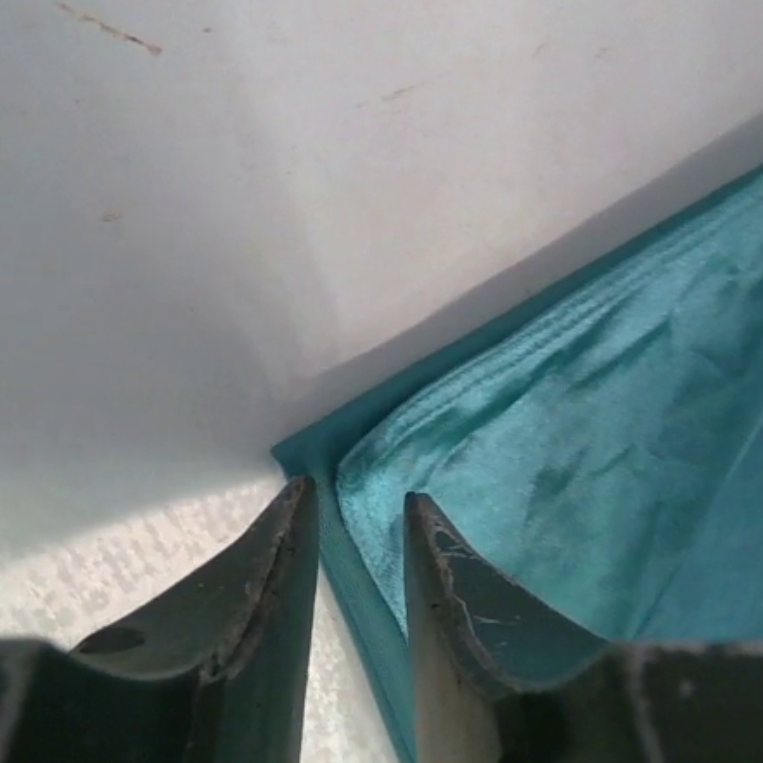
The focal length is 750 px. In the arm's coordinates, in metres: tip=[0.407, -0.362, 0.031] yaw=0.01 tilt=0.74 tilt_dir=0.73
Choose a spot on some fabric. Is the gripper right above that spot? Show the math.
Fabric: pixel (621, 433)
Going straight down, the gripper lands at: (317, 477)
Error right in the image ≈ 0.099 m
Error up in the image ≈ -0.015 m, after correcting for the viewing angle (in raw pixels, the point is above the landing spot)
Image right, in the arm's axes = (cos(yaw), sin(yaw)) = (cos(0.01), sin(0.01)) = (1.000, 0.010)
Image up, in the arm's axes = (-sin(yaw), cos(yaw)) = (-0.010, 1.000)
Move = error right * image right + error up * image up = 0.099 * (1.000, 0.010) + (-0.015) * (-0.010, 1.000) = (0.099, -0.014) m
Target = tip + move = (0.407, -0.362) + (0.099, -0.014) = (0.506, -0.376) m
Length of the move = sqrt(0.099^2 + (-0.014)^2) = 0.100 m
Lined up (within 0.02 m)? 0.100 >= 0.02, so no
